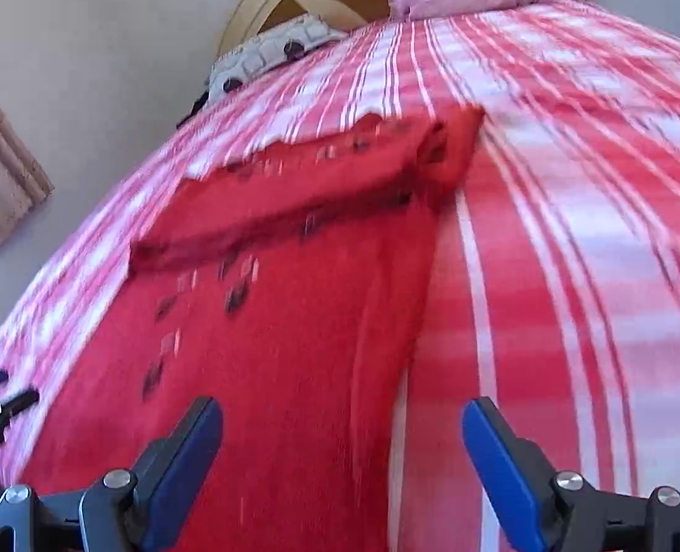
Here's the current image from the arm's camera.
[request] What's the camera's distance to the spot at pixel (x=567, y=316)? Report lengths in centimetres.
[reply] Maybe 15.9 centimeters.
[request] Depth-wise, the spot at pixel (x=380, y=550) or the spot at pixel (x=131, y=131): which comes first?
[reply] Should be the spot at pixel (x=380, y=550).
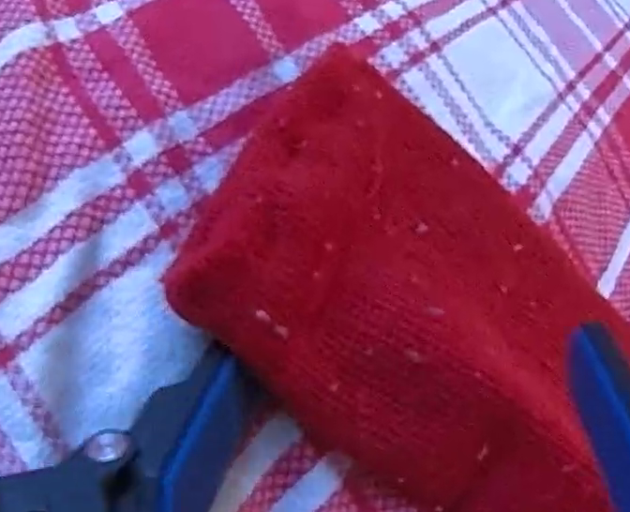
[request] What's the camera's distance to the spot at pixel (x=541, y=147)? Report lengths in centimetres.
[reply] Maybe 17.2 centimeters.
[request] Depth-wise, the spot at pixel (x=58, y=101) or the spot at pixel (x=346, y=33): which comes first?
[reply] Should be the spot at pixel (x=58, y=101).
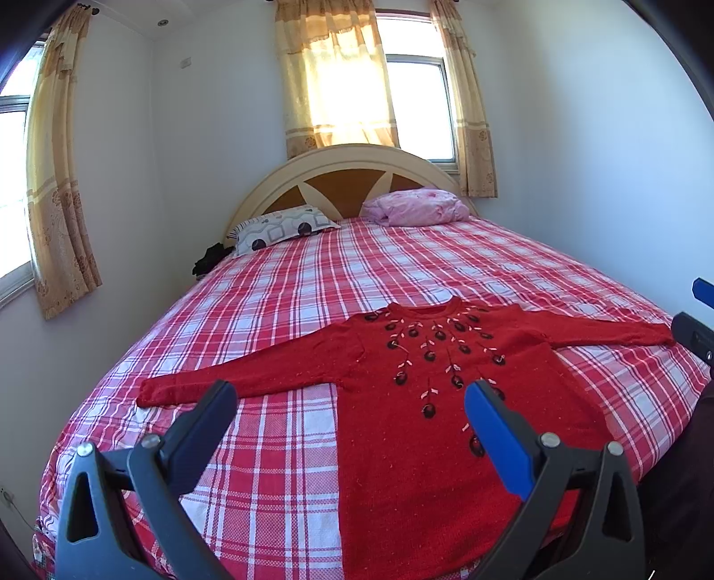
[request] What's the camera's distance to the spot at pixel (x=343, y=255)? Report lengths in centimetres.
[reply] Maybe 105.7 centimeters.
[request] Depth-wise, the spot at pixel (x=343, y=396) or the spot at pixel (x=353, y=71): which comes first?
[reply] Should be the spot at pixel (x=343, y=396).
